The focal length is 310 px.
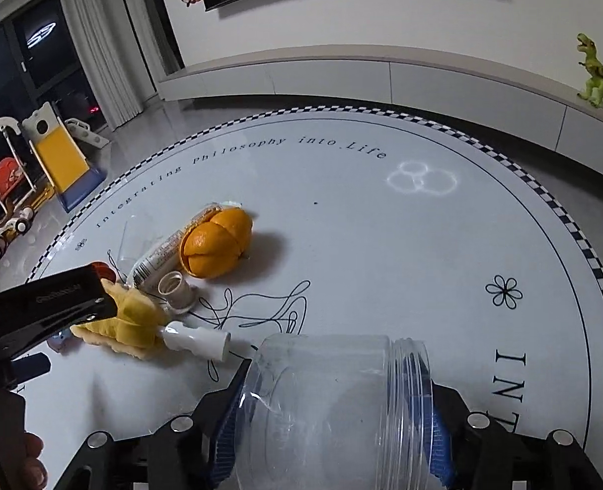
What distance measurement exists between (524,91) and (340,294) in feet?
3.164

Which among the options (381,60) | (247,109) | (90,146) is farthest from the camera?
(90,146)

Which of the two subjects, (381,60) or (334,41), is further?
(334,41)

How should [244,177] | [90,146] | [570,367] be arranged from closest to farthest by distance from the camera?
[570,367] < [244,177] < [90,146]

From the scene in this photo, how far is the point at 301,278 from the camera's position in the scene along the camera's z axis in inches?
9.37

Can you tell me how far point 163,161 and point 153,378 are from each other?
0.400 metres

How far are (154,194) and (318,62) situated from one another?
105.3cm

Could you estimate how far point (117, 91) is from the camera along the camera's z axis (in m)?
2.626

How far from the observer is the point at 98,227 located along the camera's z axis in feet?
1.292

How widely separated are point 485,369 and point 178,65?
12.740 ft

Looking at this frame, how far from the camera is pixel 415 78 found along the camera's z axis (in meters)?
0.928

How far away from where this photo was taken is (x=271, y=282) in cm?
24.1

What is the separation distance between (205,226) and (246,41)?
1.921 metres

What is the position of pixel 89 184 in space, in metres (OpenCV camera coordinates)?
(-1.430, -0.455, 1.679)

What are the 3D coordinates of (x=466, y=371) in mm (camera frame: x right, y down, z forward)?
(102, 77, 157)

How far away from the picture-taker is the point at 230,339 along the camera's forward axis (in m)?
0.212

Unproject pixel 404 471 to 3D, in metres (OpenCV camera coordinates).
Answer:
(0.030, 0.069, 0.071)

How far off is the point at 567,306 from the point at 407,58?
1.072 meters

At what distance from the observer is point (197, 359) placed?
205mm

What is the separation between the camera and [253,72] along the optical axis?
140.6 centimetres

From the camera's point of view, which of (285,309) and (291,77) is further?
(291,77)

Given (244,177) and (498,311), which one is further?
(244,177)

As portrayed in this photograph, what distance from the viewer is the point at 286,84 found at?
4.415ft
